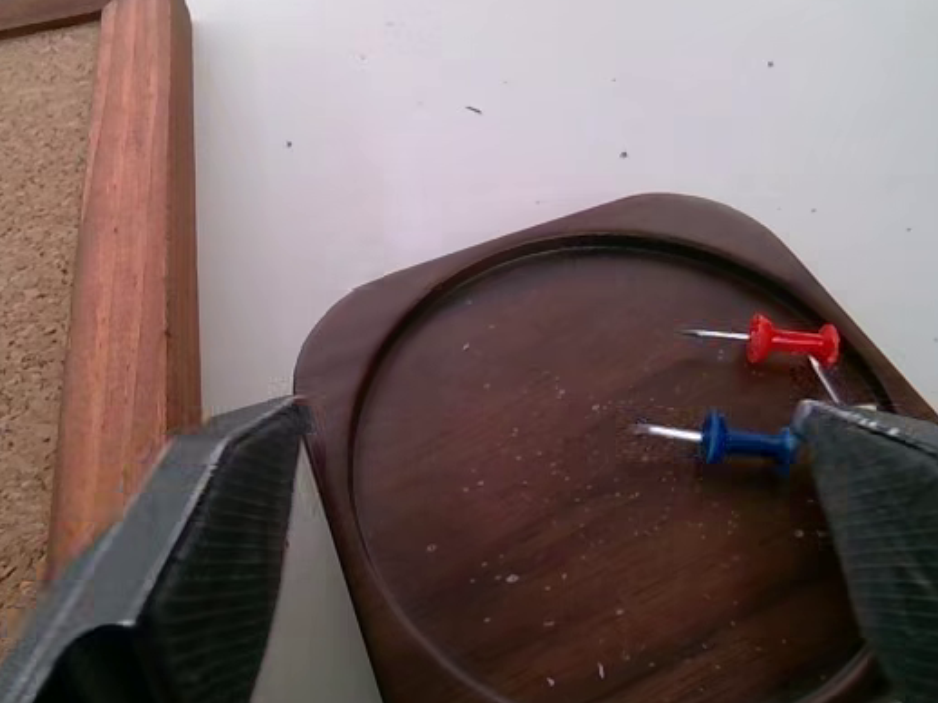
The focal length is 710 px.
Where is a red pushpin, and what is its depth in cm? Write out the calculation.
Location: (765, 339)
Edges: (710, 337), (839, 340)
Apparent size = √((839 - 710)² + (340 - 337)²) = 129 px
Real size ≈ 2.1 cm
Distance = focal length · real size / apparent size = 710 · 2.1 / 129 = 11.6 cm
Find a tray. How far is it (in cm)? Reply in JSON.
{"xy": [609, 622], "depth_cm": 9.4}
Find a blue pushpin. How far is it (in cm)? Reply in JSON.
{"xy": [721, 441], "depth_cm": 11.0}
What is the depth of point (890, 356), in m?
0.127
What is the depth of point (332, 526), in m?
0.106
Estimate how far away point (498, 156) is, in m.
0.162
